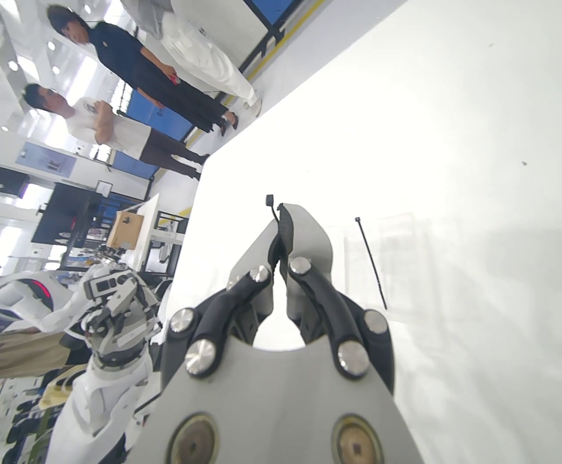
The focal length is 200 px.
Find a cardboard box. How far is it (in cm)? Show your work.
Position in the image: (124, 236)
Edges: (120, 247), (130, 212)
Size in the image = √((130 - 120)² + (247 - 212)²) = 36 px
Physical size ≈ 28.0 cm
Distance = focal length · physical size / size in the image = 200 · 28.0 / 36 = 155.6 cm
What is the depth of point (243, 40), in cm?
212.0
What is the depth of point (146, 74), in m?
1.813
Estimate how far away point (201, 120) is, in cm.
227.0
